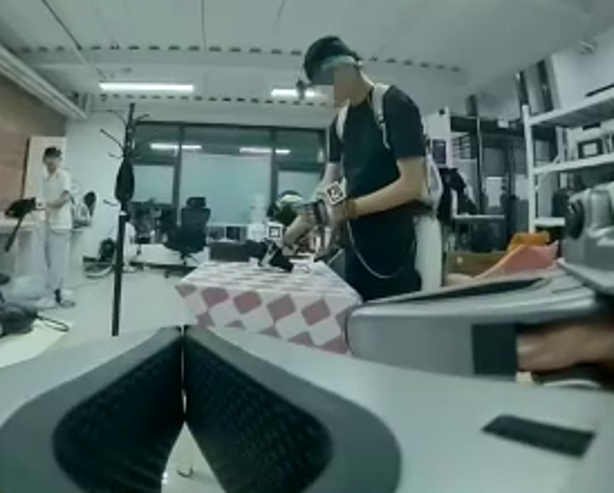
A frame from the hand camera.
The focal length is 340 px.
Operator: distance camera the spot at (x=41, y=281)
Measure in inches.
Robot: 116.5 inches
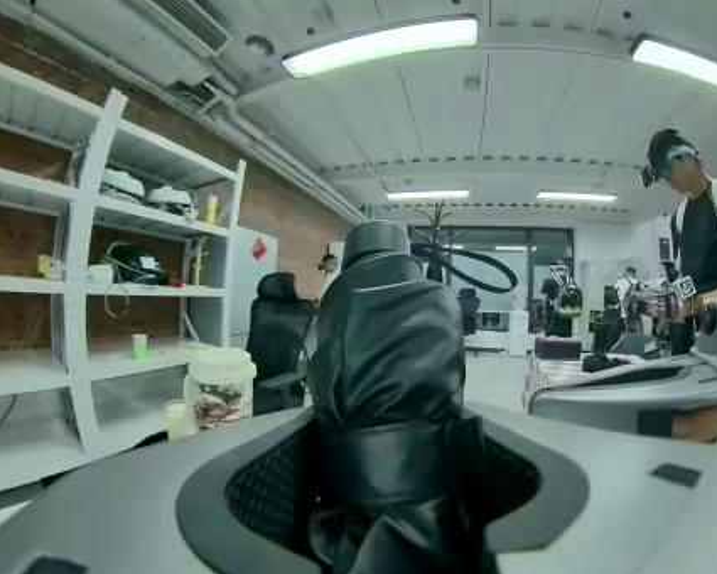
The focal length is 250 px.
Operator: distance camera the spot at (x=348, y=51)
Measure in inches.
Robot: 46.5 inches
